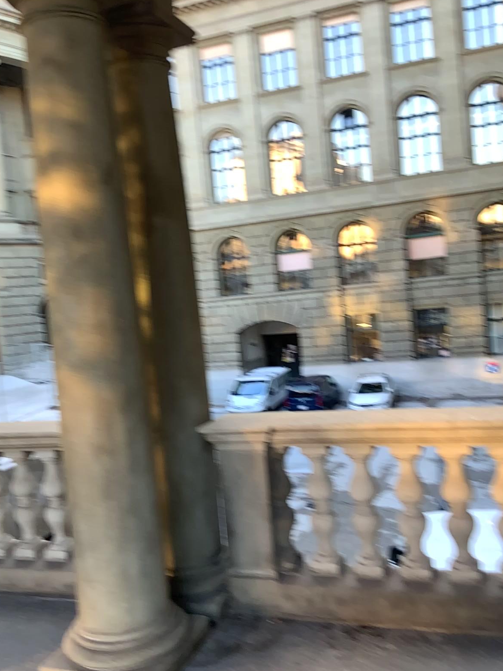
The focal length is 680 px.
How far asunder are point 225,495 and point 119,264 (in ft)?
4.48

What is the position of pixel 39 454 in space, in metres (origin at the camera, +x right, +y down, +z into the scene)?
(-1.26, 0.70, 4.04)

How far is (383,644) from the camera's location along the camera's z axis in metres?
3.12

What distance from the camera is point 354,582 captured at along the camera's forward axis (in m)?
3.42

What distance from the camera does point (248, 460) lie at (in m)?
3.45

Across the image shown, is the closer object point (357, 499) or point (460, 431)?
point (460, 431)

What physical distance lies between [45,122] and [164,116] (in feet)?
2.82

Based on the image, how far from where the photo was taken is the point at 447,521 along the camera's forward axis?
3.28 m

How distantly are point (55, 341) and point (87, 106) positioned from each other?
1022 millimetres

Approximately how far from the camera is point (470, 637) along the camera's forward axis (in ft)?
10.2

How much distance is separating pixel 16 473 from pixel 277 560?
1.66 m

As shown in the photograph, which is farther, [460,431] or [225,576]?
[225,576]

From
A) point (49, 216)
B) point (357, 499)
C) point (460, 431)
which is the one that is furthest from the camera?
point (357, 499)

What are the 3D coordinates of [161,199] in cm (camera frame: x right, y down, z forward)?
(-47, -71, 355)

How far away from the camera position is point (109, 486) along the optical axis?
9.76ft

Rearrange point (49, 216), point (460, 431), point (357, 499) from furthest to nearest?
point (357, 499), point (460, 431), point (49, 216)

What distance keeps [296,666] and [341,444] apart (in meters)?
1.02

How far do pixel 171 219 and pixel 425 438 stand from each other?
1687mm

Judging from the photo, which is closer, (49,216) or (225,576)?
(49,216)

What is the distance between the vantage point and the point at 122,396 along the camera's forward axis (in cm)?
300

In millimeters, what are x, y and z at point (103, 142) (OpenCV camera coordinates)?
(-644, -843, 2973)

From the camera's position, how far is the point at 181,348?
361cm

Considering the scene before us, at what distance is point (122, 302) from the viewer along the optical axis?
3014mm
